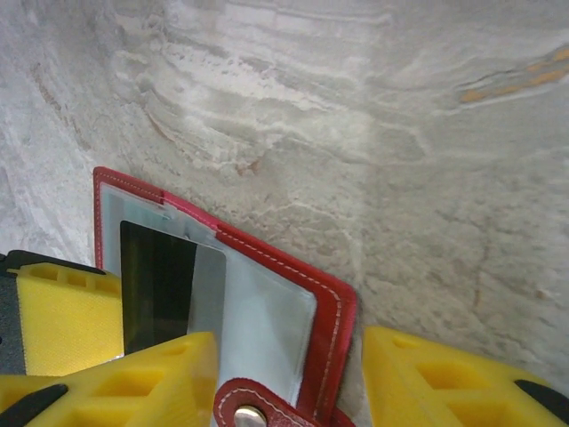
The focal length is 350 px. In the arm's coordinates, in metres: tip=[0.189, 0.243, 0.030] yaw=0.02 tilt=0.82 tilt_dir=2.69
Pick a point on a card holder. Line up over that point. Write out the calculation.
Card holder: at (289, 313)
Where the gripper would land: (318, 330)
Offset right in the image ≈ -0.011 m
Offset up in the image ≈ 0.002 m
Image right, in the arm's axes = (cos(yaw), sin(yaw)) = (cos(0.02), sin(0.02)) = (1.000, 0.020)
Image up, in the arm's axes = (-sin(yaw), cos(yaw)) = (-0.020, 1.000)
Move = offset right × image right + offset up × image up = -0.011 × (1.000, 0.020) + 0.002 × (-0.020, 1.000) = (-0.011, 0.002) m
Target = tip + move = (0.189, 0.243) + (-0.011, 0.002) = (0.178, 0.245) m
Distance to move = √((-0.011)² + 0.002²) = 0.011 m
Lined up before moving (within 0.02 m)? 0.011 < 0.02, so yes
